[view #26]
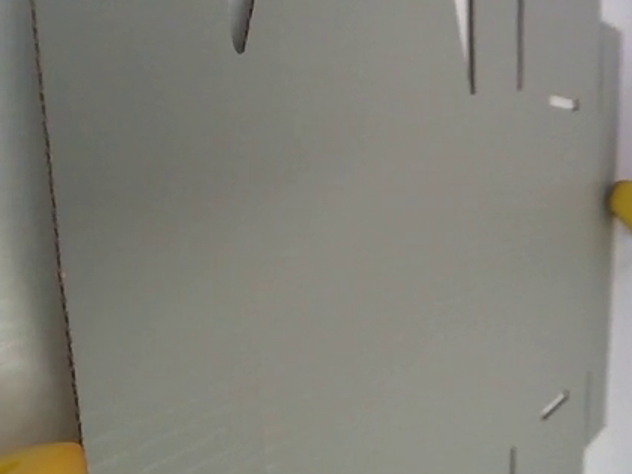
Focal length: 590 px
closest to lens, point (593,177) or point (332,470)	point (332,470)
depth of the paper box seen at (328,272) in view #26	14.8 cm
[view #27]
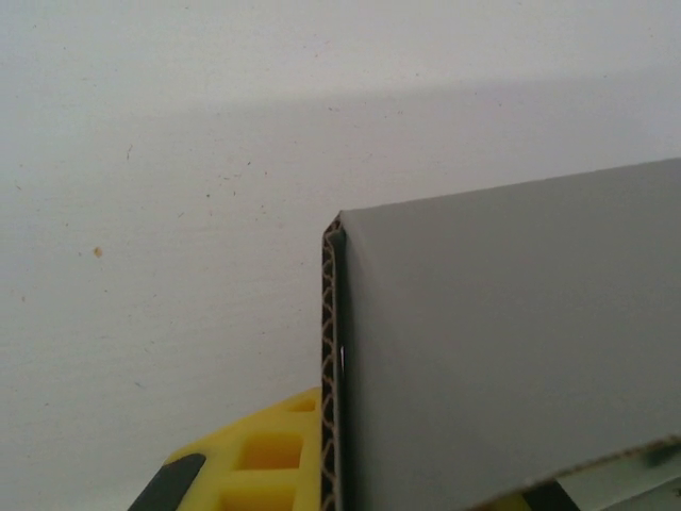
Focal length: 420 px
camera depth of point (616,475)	13.2 cm
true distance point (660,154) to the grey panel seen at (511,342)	16.5 cm
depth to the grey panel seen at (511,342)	8.5 cm
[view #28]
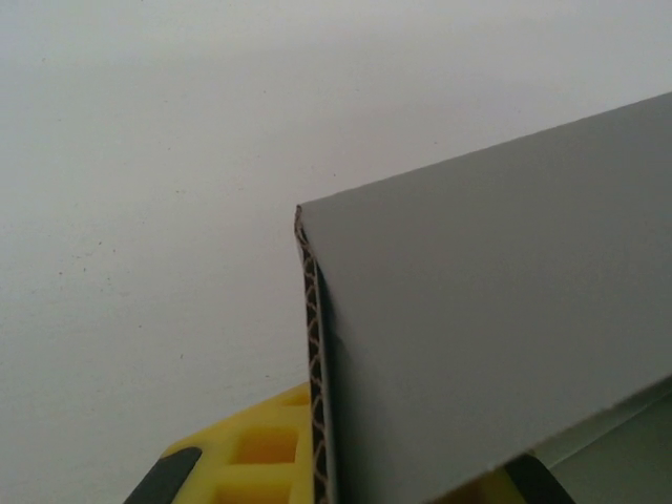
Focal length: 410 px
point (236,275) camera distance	17.7 cm
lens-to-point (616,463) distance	16.0 cm
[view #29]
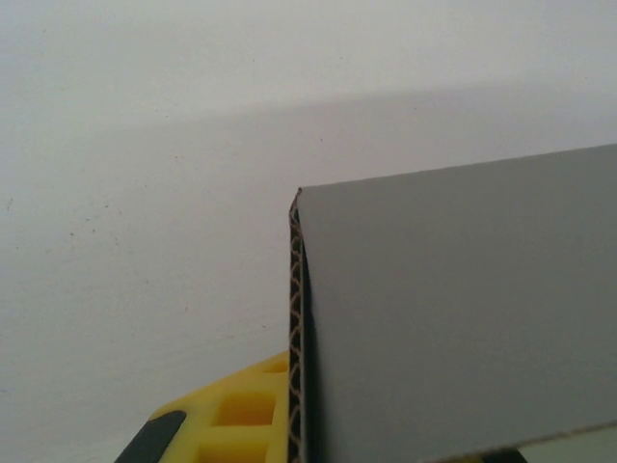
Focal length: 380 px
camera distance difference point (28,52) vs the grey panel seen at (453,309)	11.2 cm
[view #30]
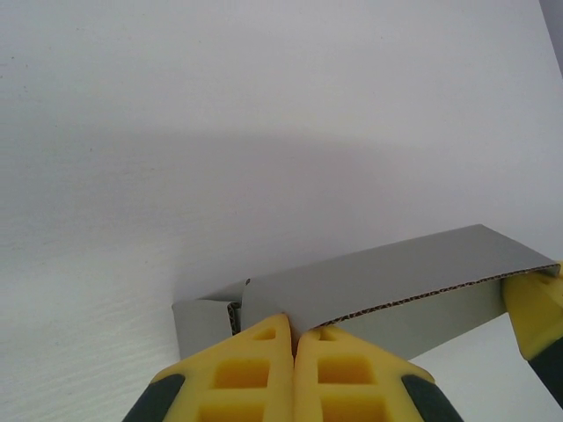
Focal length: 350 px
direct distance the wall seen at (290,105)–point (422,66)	16.5 cm
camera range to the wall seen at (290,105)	24.8 cm
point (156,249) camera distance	19.0 cm
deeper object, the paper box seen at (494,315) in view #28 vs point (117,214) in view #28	point (117,214) in view #28
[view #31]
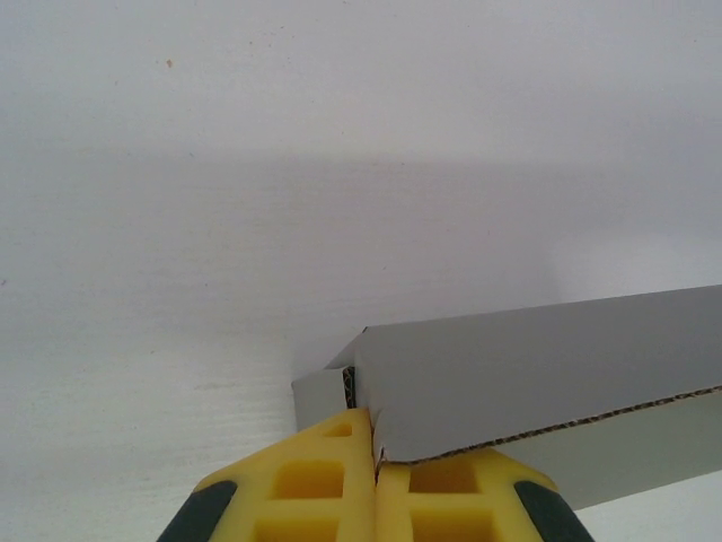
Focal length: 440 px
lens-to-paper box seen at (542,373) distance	9.4 cm
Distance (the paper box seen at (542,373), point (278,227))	13.5 cm
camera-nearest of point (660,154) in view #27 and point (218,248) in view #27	point (218,248) in view #27
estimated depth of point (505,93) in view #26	21.5 cm
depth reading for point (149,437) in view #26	11.2 cm
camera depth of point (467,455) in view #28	6.6 cm
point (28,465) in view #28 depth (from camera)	14.0 cm
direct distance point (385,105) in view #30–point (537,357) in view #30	22.1 cm
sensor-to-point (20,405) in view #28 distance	14.6 cm
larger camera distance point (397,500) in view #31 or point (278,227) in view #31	point (278,227) in view #31
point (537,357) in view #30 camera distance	12.6 cm
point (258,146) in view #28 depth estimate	20.6 cm
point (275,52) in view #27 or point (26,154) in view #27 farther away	point (275,52) in view #27
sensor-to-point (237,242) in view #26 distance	12.6 cm
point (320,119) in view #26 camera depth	14.3 cm
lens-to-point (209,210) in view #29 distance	17.8 cm
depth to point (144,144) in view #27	14.5 cm
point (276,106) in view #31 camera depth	20.9 cm
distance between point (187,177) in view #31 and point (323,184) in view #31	6.0 cm
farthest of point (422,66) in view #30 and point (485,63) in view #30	point (485,63) in view #30
